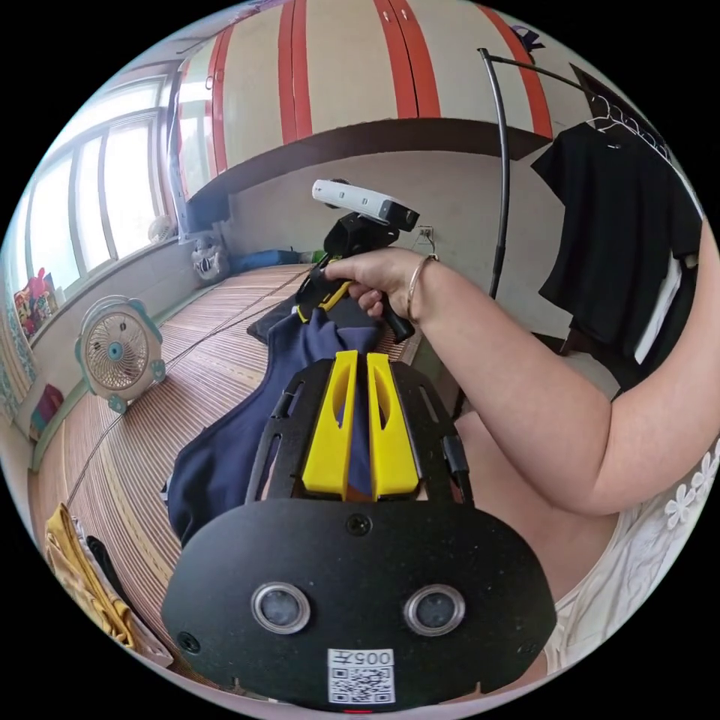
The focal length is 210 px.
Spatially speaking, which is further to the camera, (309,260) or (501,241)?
(309,260)

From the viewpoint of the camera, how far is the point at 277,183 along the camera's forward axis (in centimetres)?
108.5

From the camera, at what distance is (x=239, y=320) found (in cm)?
71.8

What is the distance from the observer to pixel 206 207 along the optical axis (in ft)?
3.319

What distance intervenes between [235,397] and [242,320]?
41.6 cm

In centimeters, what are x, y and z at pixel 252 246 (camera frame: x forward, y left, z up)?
(142.6, 90.5, 96.5)

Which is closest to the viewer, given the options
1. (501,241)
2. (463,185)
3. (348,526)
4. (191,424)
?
(348,526)

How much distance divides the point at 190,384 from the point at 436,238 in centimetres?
138.5

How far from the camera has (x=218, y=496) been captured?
259 mm

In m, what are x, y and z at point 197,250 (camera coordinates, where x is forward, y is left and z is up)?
(1.170, 1.264, 0.868)

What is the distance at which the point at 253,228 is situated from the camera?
1332 mm

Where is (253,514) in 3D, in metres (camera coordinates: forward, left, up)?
(0.046, 0.031, -0.042)

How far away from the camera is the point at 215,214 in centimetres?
113.4

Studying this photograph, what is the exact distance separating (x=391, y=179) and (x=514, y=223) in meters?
0.790

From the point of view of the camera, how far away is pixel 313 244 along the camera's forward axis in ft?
4.425

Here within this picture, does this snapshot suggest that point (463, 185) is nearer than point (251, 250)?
Yes

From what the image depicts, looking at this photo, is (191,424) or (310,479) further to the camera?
(191,424)

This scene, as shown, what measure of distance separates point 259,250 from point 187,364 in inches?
52.04

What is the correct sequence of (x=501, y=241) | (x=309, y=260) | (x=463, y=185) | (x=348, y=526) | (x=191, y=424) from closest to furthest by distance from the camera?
(x=348, y=526)
(x=191, y=424)
(x=501, y=241)
(x=463, y=185)
(x=309, y=260)

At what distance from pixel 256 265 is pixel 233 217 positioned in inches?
21.92

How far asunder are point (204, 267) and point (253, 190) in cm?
69.2

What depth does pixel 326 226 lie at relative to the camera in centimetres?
123.3

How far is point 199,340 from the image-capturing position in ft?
2.131
